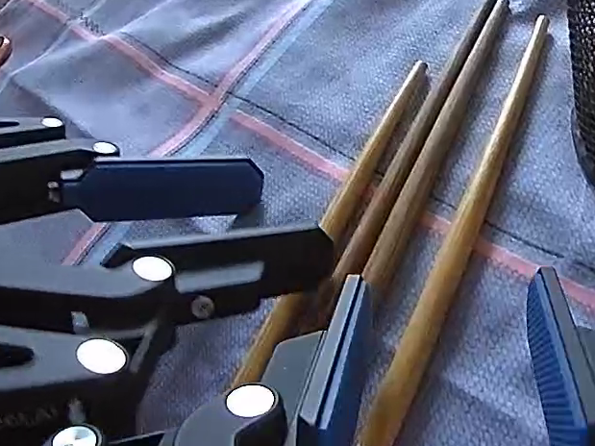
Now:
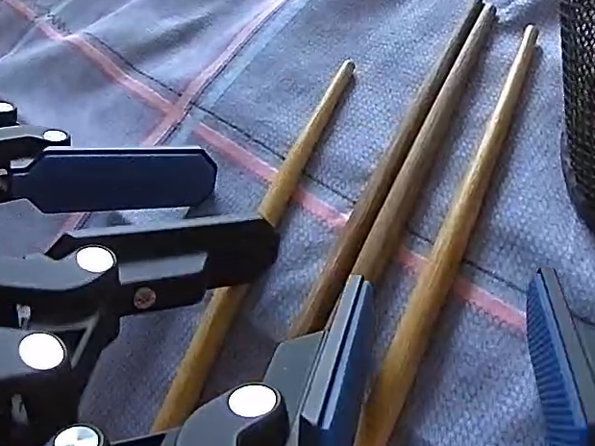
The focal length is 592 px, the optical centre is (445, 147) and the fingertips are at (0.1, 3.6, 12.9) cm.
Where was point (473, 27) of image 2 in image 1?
[488, 18]
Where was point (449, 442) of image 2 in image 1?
[473, 384]
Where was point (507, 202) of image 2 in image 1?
[523, 170]
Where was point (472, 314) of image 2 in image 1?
[493, 269]
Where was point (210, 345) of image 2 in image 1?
[275, 329]
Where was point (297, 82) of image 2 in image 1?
[327, 70]
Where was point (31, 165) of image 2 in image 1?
[81, 176]
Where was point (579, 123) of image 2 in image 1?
[585, 102]
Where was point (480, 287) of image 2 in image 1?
[500, 245]
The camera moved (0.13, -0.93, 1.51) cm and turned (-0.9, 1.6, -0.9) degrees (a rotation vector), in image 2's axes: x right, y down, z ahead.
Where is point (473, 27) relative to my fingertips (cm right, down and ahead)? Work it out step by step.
Same point in image 1: (488, 18)
Lens distortion: small
Corrected for the turn = (488, 18) rotated by (0.9, -1.6, 0.9) degrees = (474, 9)
Parallax in y = 9 - 27 = -18 px
Pixels from centre = 9 - 147 = -138 px
Depth = (focal length * move down - pixels from centre * move ahead) / parallax = (592 * (-0.93) - (-138) * 1.51) / (-18) = (-550.56 - (-208.38)) / (-18) = -342.18 / (-18) = 19.0 cm
Right of the camera = (x - centre x) * depth / focal length = (473 - 445) * 19.0 / 592 = 0.9 cm
Down from the camera = (y - centre y) * depth / focal length = (27 - 147) * 19.0 / 592 = -3.9 cm
Offset = (right, down, depth) - fingertips = (0.9, -3.9, 19.0) - (0.1, 3.6, 12.9) = (0.8, -7.5, 6.1) cm
Between the fingers? no
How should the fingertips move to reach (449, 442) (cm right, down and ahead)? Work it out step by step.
Same point in image 1: (473, 384)
Lens distortion: too large to triangulate
Depth ~ 11.1 cm
Right of the camera ~ 0.1 cm
Down from the camera ~ 6.1 cm
Offset = (right, down, depth) - fingertips = (0.1, 6.1, 11.1) - (0.1, 3.6, 12.9) = (0.0, 2.5, -1.8) cm
Between the fingers? no
